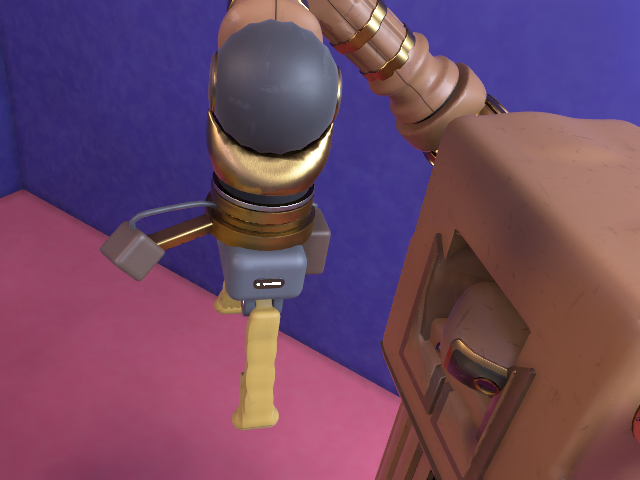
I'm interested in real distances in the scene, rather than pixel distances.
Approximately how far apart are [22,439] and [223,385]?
0.569 m

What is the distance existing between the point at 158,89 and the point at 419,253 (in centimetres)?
145.8

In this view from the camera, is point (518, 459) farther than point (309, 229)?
Yes

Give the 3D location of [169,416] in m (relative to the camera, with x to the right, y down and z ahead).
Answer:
(-0.440, 0.517, 1.728)

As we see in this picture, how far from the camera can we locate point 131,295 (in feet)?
6.941

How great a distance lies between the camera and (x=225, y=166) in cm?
32.8

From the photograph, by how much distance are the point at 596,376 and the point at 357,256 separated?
4.465 feet

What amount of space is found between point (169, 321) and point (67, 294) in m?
0.377

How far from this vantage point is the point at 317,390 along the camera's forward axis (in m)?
1.896

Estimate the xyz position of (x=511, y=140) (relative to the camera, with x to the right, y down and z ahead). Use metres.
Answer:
(0.180, -0.094, 0.556)

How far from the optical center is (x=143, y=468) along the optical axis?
1.583 meters

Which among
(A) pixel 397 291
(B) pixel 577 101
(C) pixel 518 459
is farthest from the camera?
(B) pixel 577 101

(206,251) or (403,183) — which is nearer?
(403,183)

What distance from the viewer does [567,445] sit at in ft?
1.433

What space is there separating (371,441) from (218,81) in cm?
163.0

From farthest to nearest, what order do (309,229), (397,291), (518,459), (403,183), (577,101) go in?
(403,183), (577,101), (397,291), (518,459), (309,229)

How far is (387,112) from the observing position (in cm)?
150.7

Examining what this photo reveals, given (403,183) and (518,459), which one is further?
(403,183)

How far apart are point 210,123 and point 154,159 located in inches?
70.65

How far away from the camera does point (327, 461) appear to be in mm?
1689

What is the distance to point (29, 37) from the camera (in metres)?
2.092

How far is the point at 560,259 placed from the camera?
1.432 feet

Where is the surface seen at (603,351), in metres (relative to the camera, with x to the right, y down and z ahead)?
(0.190, 0.075, 0.397)
